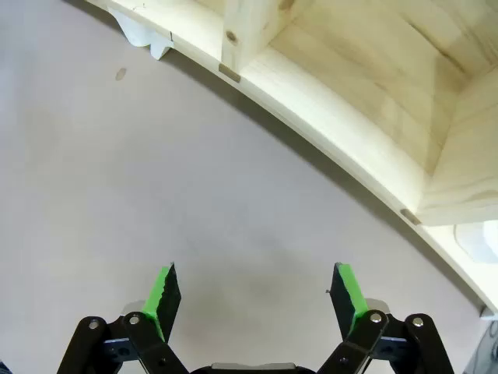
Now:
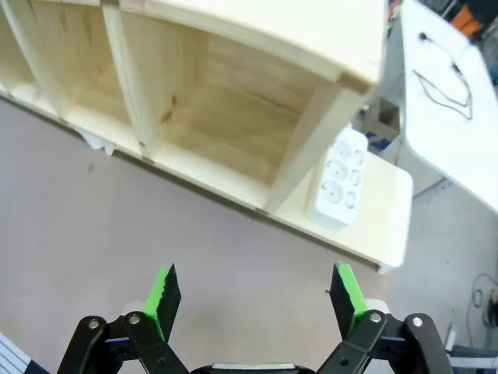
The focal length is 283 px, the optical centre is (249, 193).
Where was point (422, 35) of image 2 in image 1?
out of view
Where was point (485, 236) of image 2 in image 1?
out of view
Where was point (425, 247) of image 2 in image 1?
hidden
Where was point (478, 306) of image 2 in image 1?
[492, 337]
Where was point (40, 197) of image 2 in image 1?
[33, 110]
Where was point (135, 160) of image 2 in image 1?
[199, 70]
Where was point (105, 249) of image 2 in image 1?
[118, 216]
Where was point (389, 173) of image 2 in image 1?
out of view
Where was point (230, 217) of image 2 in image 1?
[340, 205]
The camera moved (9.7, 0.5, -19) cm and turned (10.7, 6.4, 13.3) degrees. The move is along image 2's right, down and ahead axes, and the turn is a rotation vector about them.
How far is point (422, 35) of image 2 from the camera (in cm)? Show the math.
Same point in image 1: out of view, so can't triangulate
Depth by eye ≈ 90.8 cm
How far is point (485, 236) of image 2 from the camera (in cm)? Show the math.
Same point in image 1: out of view, so can't triangulate
Depth by eye ≈ 167.8 cm
